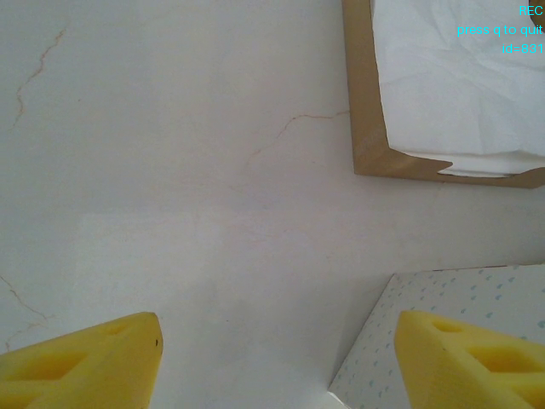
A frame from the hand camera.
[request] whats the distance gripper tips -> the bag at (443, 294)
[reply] approximately 15.4 centimetres
